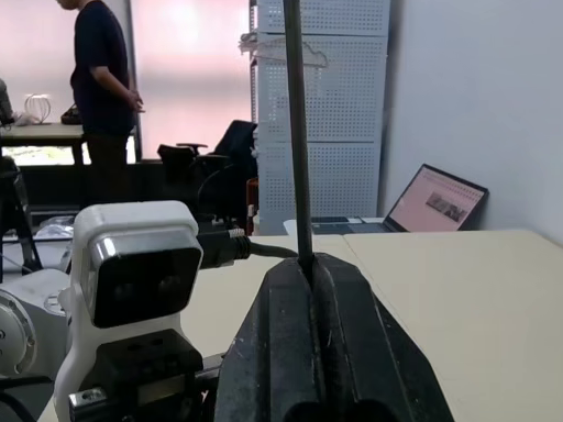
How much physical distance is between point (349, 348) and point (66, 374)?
0.511ft

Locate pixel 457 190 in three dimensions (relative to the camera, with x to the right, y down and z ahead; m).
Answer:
(0.397, -0.045, 0.992)

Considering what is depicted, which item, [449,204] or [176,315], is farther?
[449,204]

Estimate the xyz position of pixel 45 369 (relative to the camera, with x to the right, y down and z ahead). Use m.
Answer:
(-0.137, 0.093, 0.241)

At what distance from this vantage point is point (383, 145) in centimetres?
135.2

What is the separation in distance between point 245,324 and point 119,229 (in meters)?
0.103

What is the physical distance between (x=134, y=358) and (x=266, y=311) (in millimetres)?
119

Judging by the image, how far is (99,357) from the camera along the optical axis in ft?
0.557

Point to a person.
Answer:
[97,78]

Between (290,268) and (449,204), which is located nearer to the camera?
(290,268)

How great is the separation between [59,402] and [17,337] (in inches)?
3.38

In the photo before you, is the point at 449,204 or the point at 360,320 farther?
the point at 449,204

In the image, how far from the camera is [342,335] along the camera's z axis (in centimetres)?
6.6

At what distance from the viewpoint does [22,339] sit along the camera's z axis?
239 millimetres

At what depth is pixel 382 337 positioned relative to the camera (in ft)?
0.219

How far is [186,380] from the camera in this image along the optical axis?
0.574 feet

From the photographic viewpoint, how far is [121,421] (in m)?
0.160

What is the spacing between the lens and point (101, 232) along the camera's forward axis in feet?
0.508
